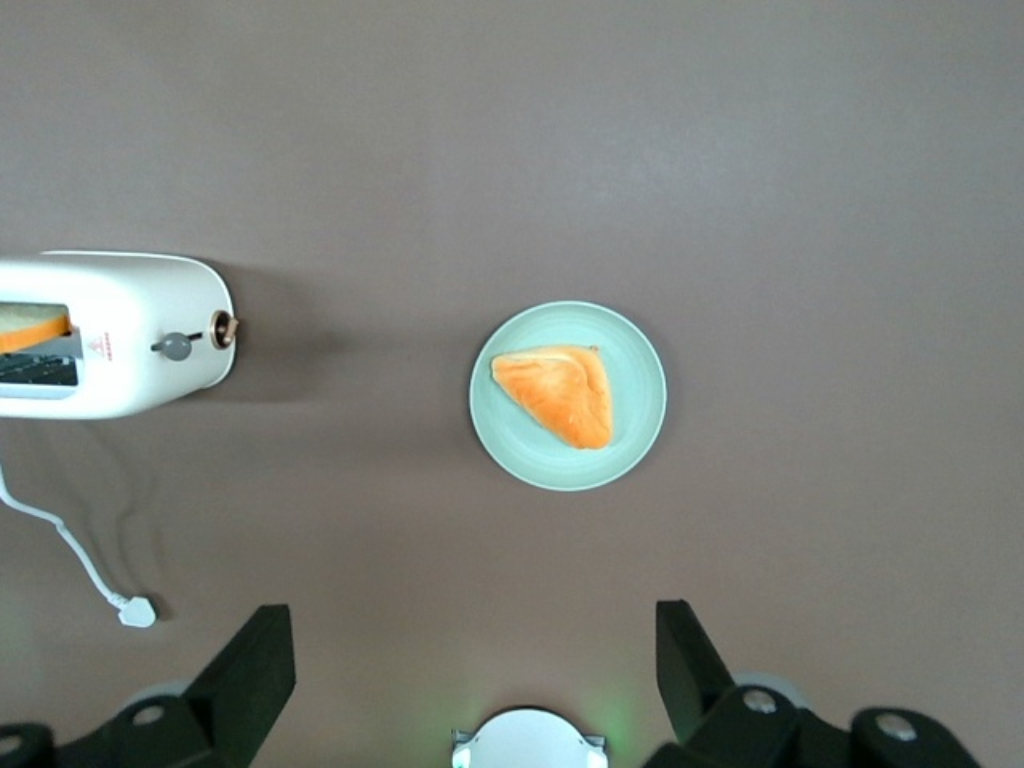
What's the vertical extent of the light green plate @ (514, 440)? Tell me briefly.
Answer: I'd say 1.8 centimetres.
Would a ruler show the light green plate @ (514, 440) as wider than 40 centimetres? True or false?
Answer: False.
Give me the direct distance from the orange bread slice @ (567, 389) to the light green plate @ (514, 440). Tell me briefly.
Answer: approx 8.9 centimetres
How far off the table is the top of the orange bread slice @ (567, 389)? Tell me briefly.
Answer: Its top is 4.5 centimetres up.
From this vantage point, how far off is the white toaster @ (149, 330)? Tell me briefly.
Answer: I'd say 50.1 centimetres.
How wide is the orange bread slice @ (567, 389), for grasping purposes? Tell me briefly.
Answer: I'd say 9.5 centimetres.
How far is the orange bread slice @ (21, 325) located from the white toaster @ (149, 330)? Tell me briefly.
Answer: Just about 9.0 centimetres.
